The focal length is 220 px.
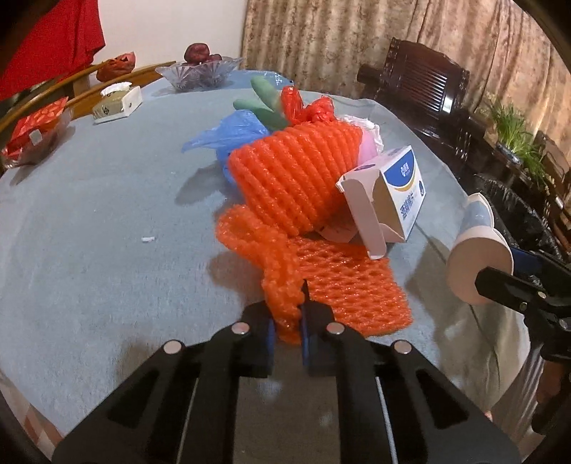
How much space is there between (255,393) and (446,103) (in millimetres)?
2000

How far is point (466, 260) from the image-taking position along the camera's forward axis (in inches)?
3.93

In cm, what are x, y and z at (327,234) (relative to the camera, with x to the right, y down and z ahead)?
(2.9, 0.0, 15.7)

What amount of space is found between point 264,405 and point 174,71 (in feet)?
2.255

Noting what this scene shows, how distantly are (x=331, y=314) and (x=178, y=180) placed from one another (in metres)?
0.194

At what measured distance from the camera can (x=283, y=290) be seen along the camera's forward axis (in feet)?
0.308

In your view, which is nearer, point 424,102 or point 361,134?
point 361,134

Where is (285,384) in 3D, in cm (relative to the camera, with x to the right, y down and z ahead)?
(-0.1, 8.1, 9.8)

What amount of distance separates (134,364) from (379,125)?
1.563ft

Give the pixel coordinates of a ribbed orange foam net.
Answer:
(296, 178)

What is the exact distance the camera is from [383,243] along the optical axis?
0.131 metres

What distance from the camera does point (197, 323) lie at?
0.115 metres

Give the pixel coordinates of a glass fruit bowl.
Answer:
(200, 71)

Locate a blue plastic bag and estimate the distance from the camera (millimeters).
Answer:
(228, 134), 170 millimeters

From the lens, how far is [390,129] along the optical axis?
1.129 feet

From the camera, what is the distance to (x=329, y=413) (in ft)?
0.287

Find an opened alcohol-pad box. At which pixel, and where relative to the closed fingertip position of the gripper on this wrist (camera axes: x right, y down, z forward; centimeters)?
(389, 200), offset (6.7, -5.7, 0.0)

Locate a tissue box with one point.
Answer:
(118,102)

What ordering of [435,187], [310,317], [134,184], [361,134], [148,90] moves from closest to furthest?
1. [310,317]
2. [361,134]
3. [134,184]
4. [435,187]
5. [148,90]

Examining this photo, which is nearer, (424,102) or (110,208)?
(110,208)

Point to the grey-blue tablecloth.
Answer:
(89, 221)

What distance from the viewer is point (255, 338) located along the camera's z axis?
0.075 metres

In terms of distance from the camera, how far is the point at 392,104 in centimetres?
138.0
